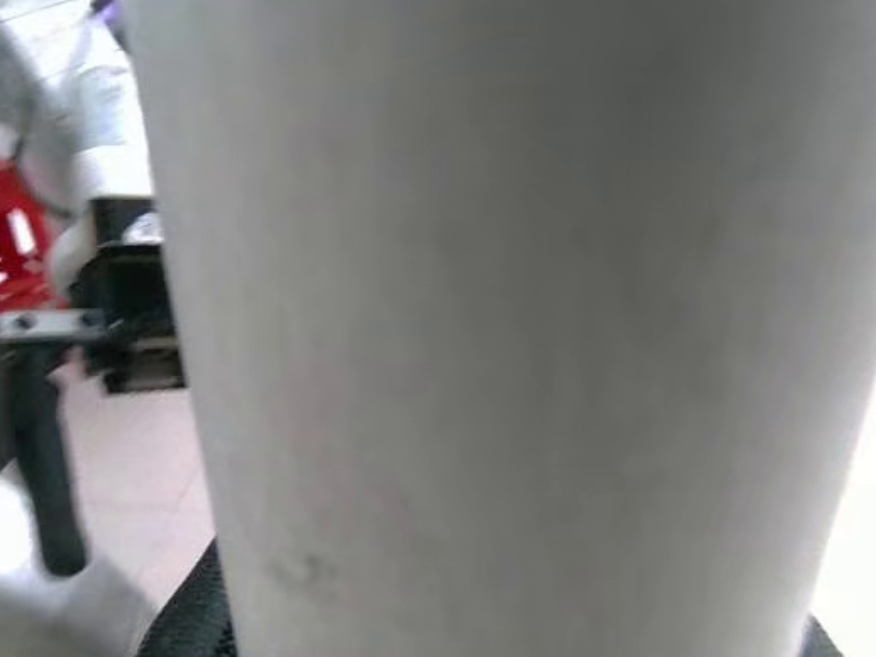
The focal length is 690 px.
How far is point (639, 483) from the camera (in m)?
0.046
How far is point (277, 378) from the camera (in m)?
0.048
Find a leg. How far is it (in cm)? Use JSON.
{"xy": [529, 337], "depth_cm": 4.2}
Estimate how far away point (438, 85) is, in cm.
3.7
